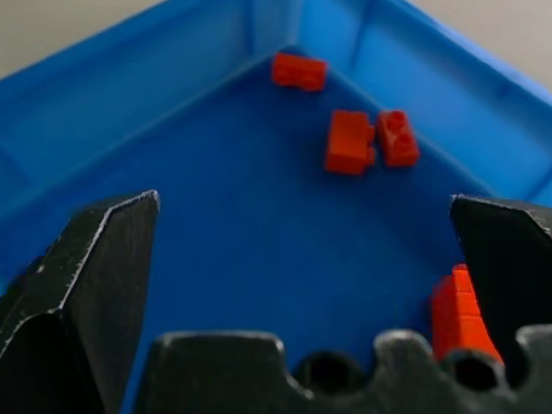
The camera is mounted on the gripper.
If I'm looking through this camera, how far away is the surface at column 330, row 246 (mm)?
221

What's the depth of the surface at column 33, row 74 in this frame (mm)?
187

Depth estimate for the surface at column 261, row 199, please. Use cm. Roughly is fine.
23

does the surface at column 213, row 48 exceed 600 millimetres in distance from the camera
no

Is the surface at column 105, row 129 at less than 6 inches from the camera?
no

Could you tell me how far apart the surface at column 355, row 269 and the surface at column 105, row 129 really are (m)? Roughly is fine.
0.13

